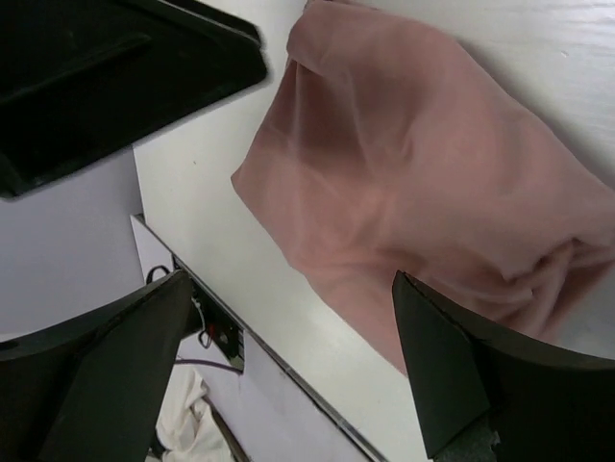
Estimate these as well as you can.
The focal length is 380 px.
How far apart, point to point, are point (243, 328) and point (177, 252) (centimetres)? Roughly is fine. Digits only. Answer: 22
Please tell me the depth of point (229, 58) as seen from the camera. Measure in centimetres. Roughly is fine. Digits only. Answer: 11
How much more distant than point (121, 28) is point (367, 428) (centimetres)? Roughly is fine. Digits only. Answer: 29
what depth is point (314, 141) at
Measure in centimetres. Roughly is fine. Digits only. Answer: 24
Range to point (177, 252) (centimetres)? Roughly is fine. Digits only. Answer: 69
